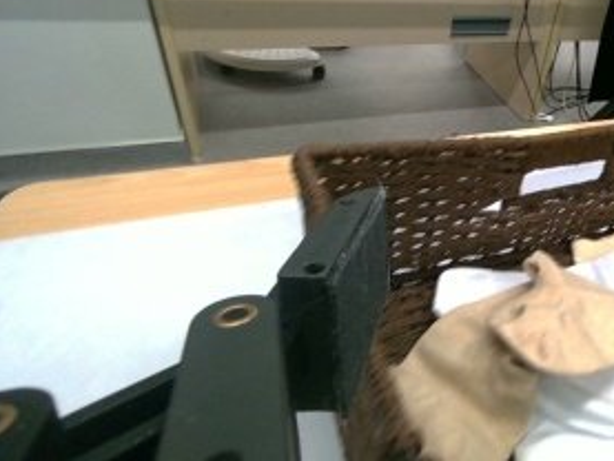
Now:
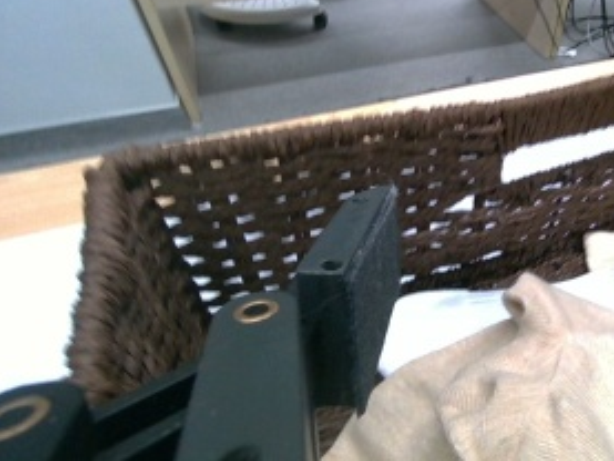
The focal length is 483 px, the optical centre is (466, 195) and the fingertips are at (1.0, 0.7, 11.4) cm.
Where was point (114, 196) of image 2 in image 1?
[314, 170]
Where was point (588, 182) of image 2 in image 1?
[577, 200]
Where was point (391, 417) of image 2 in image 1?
[447, 338]
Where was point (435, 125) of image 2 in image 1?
[486, 148]
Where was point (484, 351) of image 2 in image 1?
[510, 298]
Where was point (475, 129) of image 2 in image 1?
[509, 154]
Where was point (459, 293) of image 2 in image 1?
[486, 271]
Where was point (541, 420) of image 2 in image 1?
[554, 325]
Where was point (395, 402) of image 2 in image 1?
[450, 329]
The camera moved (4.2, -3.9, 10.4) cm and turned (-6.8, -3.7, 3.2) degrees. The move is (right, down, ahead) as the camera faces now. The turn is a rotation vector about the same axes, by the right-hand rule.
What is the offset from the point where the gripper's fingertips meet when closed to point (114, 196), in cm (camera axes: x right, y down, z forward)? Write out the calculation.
Same point in image 1: (314, 170)
Lens distortion: small
Corrected for the turn = (314, 170) rotated by (6.8, 3.7, -3.2) degrees = (343, 121)
Disparity in x = 343 − 114 = 229 px
Pixels from centre = 343 − 466 = -123 px
Depth = (focal length × move right − pixels from centre × move ahead) / disparity = (483 × 4.2 − (-123) × 10.4) / 229 = (2028.6 − (-1279.2)) / 229 = 3307.8 / 229 = 14.4 cm
Right of the camera = (x − centre x) × depth / focal length = (114 − 466) × 14.4 / 483 = -10.5 cm
Down from the camera = (y − centre y) × depth / focal length = (196 − 195) × 14.4 / 483 = 0.0 cm
From the fingertips = (right, down, depth) − fingertips = (-10.5, 0.0, 14.4) − (1.0, 0.7, 11.4) = (-11.5, -0.7, 3.0) cm
Between the fingers? no
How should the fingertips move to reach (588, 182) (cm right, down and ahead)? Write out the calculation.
Same point in image 1: (577, 200)
Lens distortion: small
Corrected for the turn = (577, 200) rotated by (6.8, 3.7, -3.2) degrees = (610, 135)
Disparity in y = 135 − 182 = -47 px
Pixels from centre = 135 − 195 = -60 px
Depth = (focal length × move down − pixels from centre × move ahead) / disparity = (483 × (-3.9) − (-60) × 10.4) / (-47) = (-1883.7 − (-624)) / (-47) = -1259.7 / (-47) = 26.8 cm
Right of the camera = (x − centre x) × depth / focal length = (588 − 466) × 26.8 / 483 = 6.8 cm
Down from the camera = (y − centre y) × depth / focal length = (182 − 195) × 26.8 / 483 = -0.7 cm
From the fingertips = (right, down, depth) − fingertips = (6.8, -0.7, 26.8) − (1.0, 0.7, 11.4) = (5.8, -1.4, 15.4) cm
Between the fingers? no
